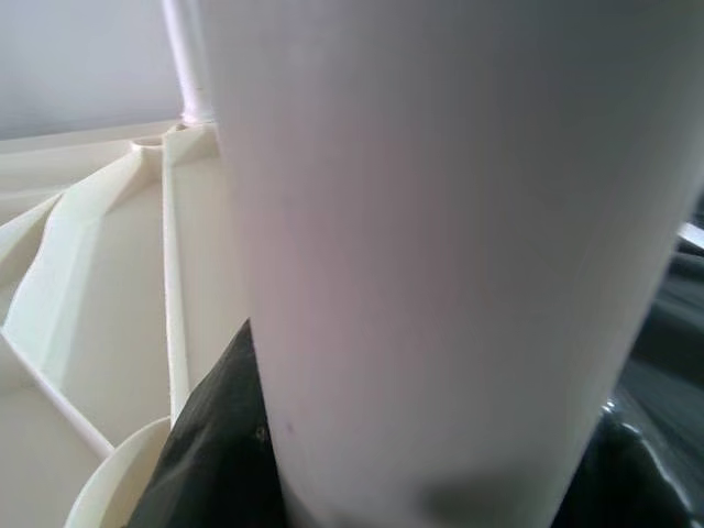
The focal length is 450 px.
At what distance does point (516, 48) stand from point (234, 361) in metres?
0.06

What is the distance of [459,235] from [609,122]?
0.059 feet

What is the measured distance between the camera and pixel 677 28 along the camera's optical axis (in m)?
0.04

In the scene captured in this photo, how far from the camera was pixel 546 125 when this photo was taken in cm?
4.2

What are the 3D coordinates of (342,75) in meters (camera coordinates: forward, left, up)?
(0.044, 0.001, 0.018)

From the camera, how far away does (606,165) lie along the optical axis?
0.04 m

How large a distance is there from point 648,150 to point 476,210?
0.02 meters

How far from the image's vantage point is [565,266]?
0.05m

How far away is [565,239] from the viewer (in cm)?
4.7

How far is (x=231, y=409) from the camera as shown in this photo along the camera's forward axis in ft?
0.20

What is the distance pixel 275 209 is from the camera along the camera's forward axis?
0.174 feet

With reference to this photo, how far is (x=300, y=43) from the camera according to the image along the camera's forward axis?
4.4 centimetres

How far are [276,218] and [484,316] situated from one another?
1.05 inches

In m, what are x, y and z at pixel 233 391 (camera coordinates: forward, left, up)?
(0.062, 0.017, -0.018)

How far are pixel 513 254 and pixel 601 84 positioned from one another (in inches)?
0.71

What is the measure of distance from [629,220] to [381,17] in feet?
0.12

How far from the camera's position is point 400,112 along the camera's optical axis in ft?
0.14

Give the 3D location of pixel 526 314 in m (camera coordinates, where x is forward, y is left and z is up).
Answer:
(0.050, -0.020, -0.006)
